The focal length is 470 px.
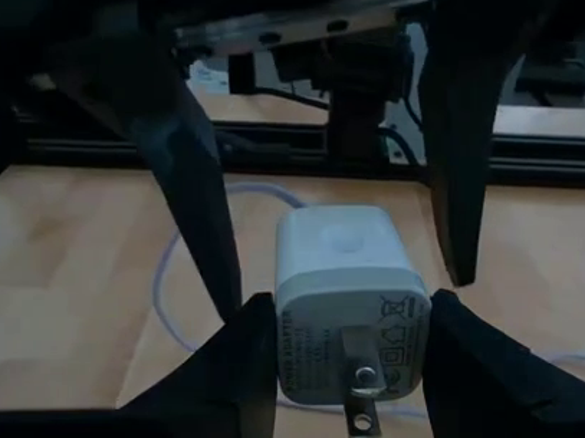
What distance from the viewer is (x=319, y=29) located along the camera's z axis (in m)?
0.138

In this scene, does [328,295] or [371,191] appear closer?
[328,295]

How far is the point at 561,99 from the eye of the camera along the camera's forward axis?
2.648 meters

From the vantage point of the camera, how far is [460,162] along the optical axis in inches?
4.62

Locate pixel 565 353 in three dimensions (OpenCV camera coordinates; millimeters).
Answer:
(186, 92, 308)

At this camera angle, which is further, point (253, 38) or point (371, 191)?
point (371, 191)

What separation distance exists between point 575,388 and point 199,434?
0.050 meters

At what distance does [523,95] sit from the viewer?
2.659 metres

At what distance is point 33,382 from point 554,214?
441 mm

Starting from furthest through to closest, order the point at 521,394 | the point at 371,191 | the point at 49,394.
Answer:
1. the point at 371,191
2. the point at 49,394
3. the point at 521,394

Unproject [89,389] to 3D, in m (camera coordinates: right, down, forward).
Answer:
(-0.127, 0.107, 0.288)

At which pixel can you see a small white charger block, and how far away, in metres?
[349,315], 0.091 metres

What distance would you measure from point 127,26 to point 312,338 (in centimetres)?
8.7

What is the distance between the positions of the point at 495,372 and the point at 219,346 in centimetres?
4.2

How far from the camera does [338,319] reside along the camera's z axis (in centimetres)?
9.2

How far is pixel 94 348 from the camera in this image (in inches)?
12.28

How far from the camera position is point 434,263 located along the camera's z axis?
1.232 ft

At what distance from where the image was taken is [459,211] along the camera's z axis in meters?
0.118
